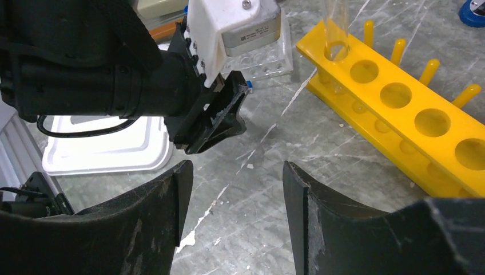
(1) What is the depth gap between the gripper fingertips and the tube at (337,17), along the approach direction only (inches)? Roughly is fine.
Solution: Around 4 inches.
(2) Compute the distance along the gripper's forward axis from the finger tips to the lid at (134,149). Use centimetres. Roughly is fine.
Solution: Around 15 centimetres.
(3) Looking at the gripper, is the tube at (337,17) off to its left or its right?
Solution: Right.
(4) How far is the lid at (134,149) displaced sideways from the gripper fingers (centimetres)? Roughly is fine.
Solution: Left: 17 centimetres.
